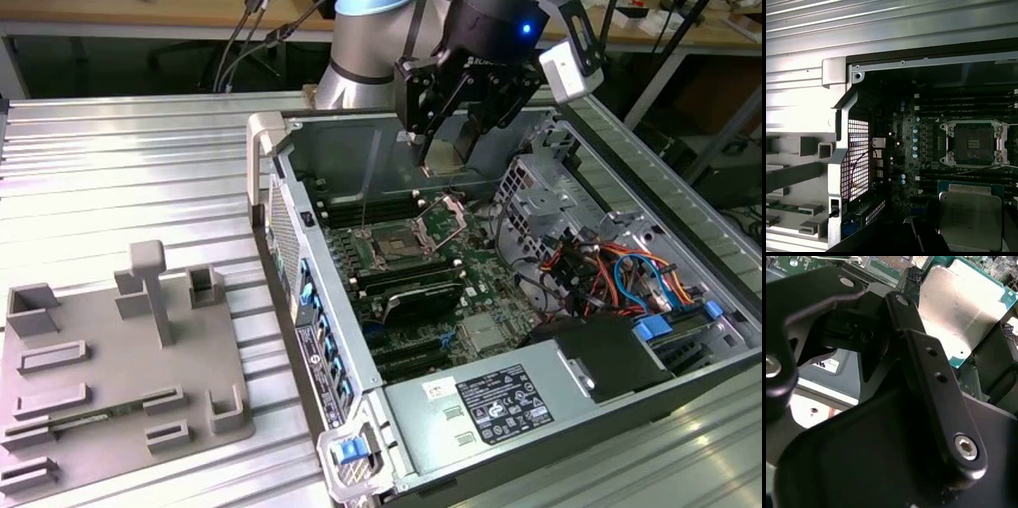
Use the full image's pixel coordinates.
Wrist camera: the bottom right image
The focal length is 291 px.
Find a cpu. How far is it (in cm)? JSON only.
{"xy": [957, 310], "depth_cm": 15.2}
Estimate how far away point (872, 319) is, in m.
0.11
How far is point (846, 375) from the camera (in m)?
0.27
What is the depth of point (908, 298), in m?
0.12
